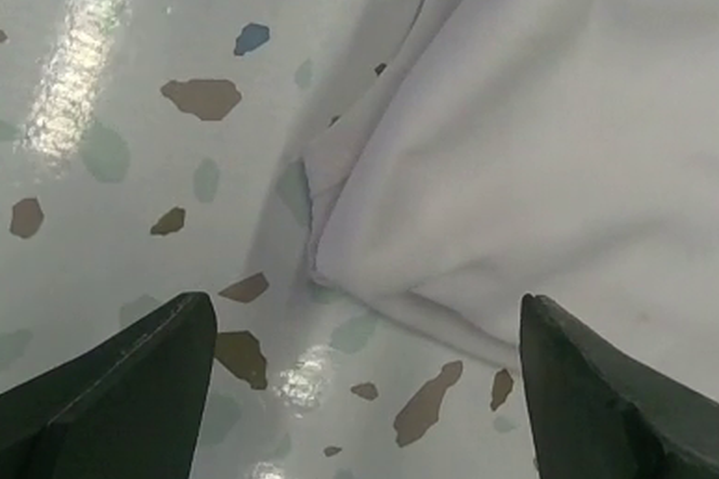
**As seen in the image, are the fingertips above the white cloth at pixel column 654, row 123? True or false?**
false

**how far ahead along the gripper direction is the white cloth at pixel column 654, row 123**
3.0 in

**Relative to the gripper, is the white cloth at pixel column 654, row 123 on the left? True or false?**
false

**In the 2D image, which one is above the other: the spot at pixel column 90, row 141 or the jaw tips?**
the spot at pixel column 90, row 141

